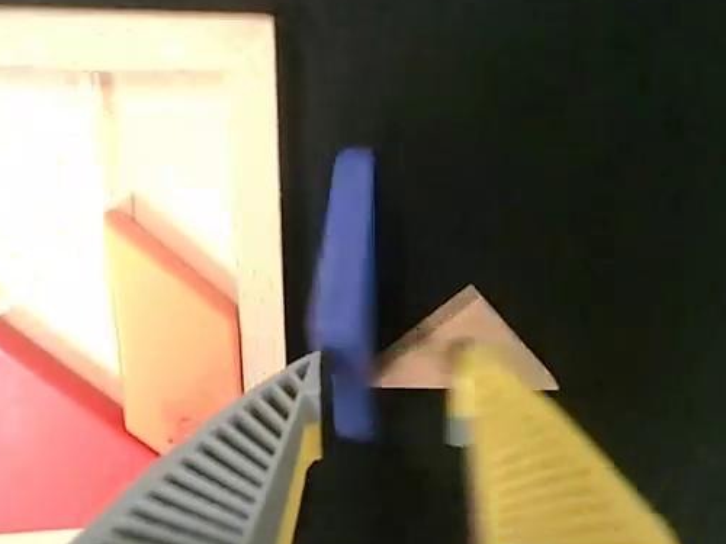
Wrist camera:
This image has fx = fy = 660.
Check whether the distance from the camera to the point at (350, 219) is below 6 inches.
yes
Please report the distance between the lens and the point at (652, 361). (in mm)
161 millimetres
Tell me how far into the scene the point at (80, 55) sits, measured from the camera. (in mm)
121 millimetres
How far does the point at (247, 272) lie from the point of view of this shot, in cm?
13.6 centimetres
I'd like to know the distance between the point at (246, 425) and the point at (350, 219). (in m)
0.043 metres
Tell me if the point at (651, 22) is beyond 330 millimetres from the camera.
no
